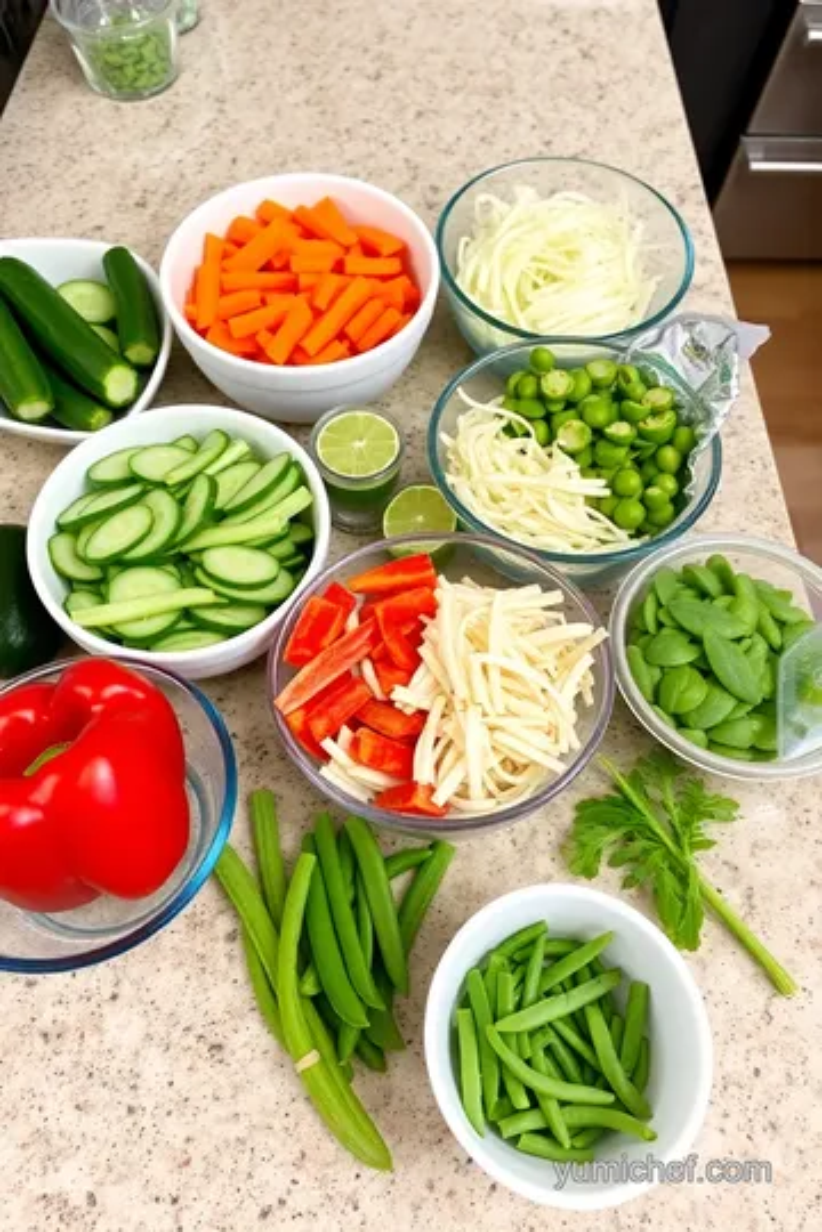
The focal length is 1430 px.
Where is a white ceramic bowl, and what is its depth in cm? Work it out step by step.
Position in the image: (663, 1032)
Opposite edges: (540, 886), (626, 1201)
Apparent size = sqrt((626 - 540)**2 + (1201 - 886)**2) = 327 px
True size ~ 14.6 cm
Depth = focal length * true size / apparent size = 1430 * 14.6 / 327 = 63.8 cm
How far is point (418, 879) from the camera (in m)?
0.71
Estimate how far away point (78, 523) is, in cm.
76.6
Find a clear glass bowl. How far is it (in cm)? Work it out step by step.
Position in the image: (482, 571)
Opposite edges: (341, 808), (537, 562)
Apparent size = sqrt((537 - 341)**2 + (808 - 562)**2) = 315 px
True size ~ 17.1 cm
Depth = focal length * true size / apparent size = 1430 * 17.1 / 315 = 77.6 cm
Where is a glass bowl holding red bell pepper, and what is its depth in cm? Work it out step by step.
Position in the image: (439, 685)
Opposite edges: (270, 685), (613, 681)
Apparent size = sqrt((613 - 270)**2 + (685 - 681)**2) = 343 px
True size ~ 17.2 cm
Depth = focal length * true size / apparent size = 1430 * 17.2 / 343 = 71.7 cm
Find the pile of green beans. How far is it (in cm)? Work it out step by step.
Position in the image: (329, 952)
Opposite edges: (320, 815), (357, 1157)
Apparent size = sqrt((357 - 320)**2 + (1157 - 815)**2) = 344 px
True size ~ 16.6 cm
Depth = focal length * true size / apparent size = 1430 * 16.6 / 344 = 69.0 cm
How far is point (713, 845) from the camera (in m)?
0.72
